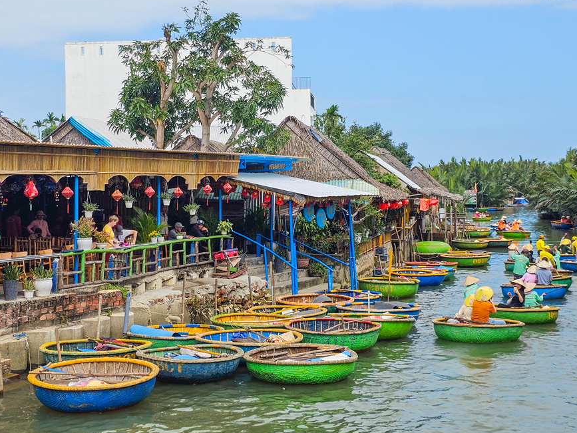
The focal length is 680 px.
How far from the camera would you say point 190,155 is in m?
17.5

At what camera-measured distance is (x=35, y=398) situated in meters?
10.9

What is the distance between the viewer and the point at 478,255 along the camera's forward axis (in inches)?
1241

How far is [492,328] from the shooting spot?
601 inches

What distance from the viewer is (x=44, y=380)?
34.7 ft

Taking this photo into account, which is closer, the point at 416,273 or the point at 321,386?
the point at 321,386

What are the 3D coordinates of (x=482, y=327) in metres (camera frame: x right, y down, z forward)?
(4.31, 2.46, 15.22)

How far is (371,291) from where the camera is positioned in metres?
21.7

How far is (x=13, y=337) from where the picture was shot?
39.0ft

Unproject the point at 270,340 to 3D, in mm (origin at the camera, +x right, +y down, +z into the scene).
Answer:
(-356, 2456, 13467)

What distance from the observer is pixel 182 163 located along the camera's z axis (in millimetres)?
17346

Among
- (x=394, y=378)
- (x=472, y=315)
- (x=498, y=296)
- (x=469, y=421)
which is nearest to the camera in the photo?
(x=469, y=421)

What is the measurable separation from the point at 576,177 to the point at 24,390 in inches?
1761

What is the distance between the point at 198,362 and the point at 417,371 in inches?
175

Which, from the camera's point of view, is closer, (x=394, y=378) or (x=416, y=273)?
(x=394, y=378)

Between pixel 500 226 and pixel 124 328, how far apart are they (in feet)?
117

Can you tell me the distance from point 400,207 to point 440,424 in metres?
21.2

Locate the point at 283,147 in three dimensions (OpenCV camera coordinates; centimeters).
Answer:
(-18, -270, 2667)

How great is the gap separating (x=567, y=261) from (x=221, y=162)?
16690mm

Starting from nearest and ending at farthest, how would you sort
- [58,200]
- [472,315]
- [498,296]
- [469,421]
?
1. [469,421]
2. [472,315]
3. [58,200]
4. [498,296]

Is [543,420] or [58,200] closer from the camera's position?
[543,420]

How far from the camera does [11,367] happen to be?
11673 mm

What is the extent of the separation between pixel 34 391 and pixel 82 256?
3.34 metres
